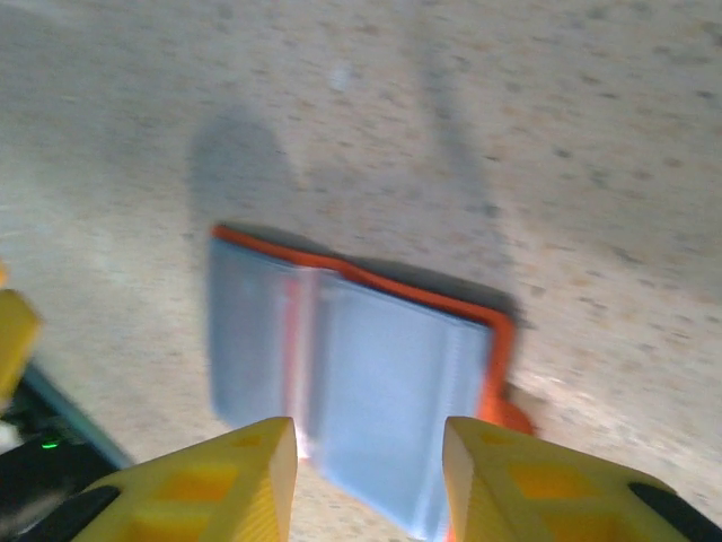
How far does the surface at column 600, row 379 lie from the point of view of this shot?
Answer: 13.4 centimeters
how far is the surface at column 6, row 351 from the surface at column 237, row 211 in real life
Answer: 10.1 centimeters
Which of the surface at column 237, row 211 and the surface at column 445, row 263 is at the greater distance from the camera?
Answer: the surface at column 237, row 211
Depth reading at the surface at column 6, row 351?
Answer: 13.0 centimeters
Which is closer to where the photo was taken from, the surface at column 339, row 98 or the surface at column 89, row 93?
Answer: the surface at column 339, row 98
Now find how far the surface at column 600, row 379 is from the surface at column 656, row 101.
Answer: 8.0 centimeters
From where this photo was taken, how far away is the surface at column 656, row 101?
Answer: 11.1 centimeters
